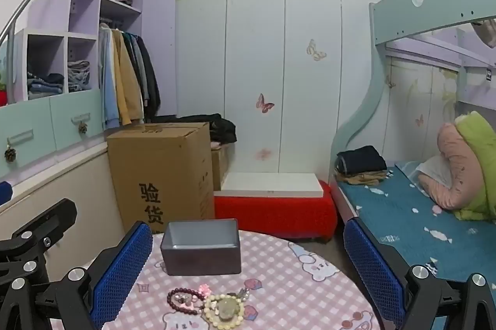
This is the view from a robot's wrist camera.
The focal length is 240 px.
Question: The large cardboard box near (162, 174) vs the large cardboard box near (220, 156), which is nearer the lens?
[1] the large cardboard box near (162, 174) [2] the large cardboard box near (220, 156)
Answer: 1

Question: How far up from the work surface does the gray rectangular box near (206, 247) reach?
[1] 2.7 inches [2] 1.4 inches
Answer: 1

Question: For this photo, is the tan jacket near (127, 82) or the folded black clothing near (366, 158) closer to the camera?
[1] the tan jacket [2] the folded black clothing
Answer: 1

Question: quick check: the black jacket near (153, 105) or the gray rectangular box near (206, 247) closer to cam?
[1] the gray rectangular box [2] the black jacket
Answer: 1

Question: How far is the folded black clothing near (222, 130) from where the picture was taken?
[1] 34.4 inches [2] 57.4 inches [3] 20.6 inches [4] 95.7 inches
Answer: 2

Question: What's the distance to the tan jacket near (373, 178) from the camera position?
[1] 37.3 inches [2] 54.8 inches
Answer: 2

